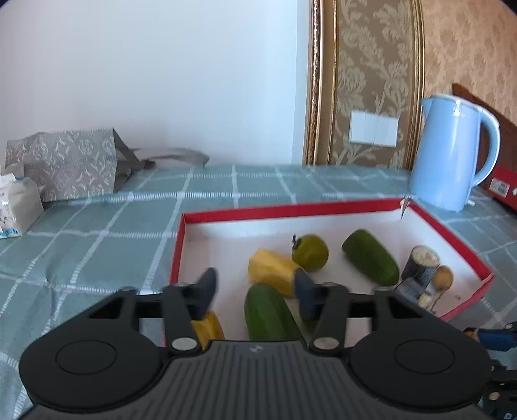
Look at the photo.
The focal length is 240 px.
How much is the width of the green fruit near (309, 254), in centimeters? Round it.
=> 4 centimeters.
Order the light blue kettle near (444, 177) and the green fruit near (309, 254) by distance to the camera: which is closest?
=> The green fruit.
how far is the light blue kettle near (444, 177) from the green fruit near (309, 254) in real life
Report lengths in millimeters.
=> 384 millimeters.
